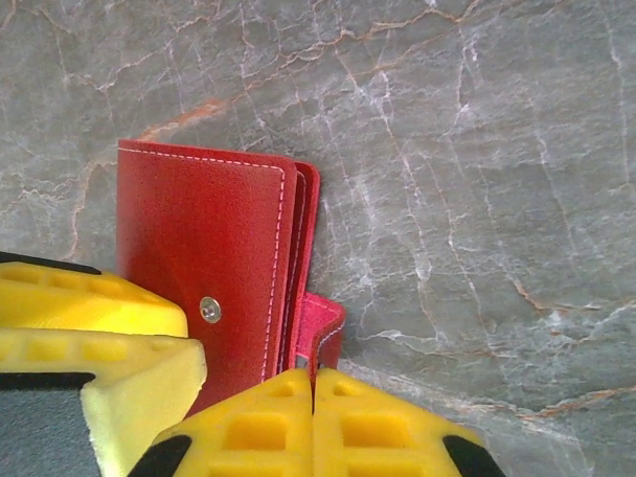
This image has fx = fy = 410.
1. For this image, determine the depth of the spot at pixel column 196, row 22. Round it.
0.15 m
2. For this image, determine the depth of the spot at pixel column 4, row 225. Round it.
0.21 m
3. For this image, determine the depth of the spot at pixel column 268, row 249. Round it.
0.12 m
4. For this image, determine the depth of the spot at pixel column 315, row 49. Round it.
0.13 m
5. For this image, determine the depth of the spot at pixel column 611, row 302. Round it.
0.10 m
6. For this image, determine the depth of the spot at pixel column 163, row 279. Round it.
0.15 m
